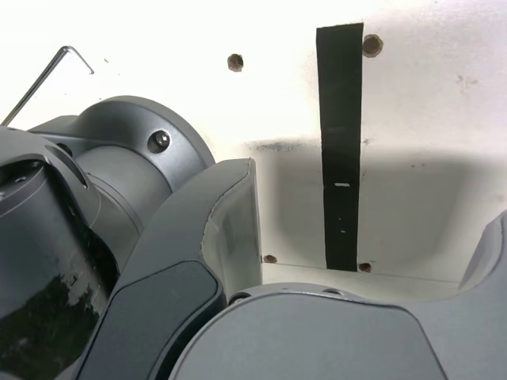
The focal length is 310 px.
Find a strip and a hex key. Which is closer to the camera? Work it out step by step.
Strip: at (341, 158), depth: about 16.7 cm
Hex key: at (40, 79), depth: about 19.4 cm
Depths: 16.7 < 19.4
Answer: strip
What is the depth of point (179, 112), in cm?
17.9
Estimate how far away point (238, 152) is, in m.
0.183
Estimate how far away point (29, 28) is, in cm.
17.7
